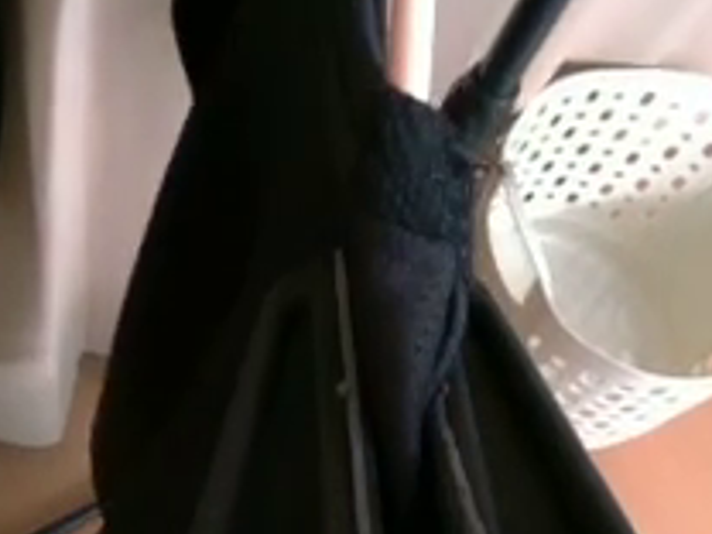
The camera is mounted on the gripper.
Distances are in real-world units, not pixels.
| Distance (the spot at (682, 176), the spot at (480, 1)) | 21.2 inches |
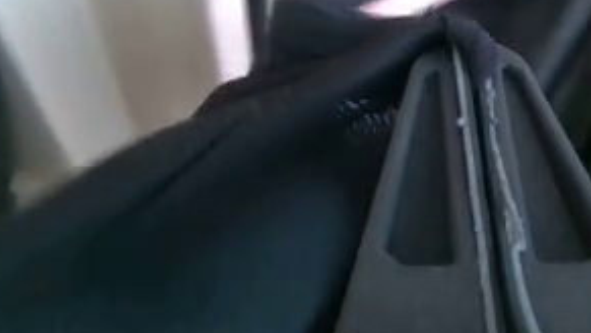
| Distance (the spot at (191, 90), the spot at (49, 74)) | 6.9 inches |
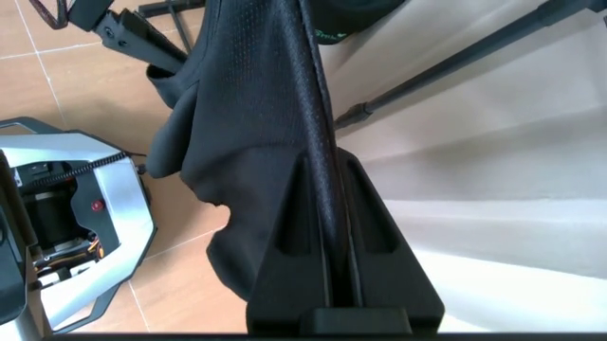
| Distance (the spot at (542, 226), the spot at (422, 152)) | 12.1 inches |
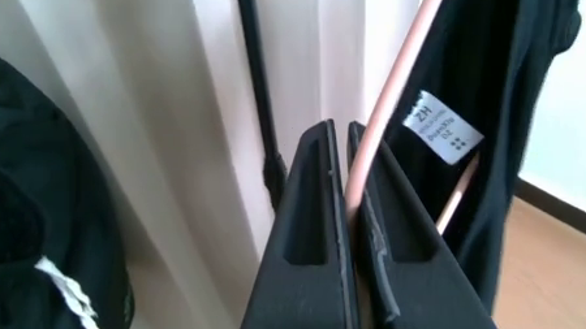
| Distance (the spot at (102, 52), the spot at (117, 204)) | 8.7 inches |
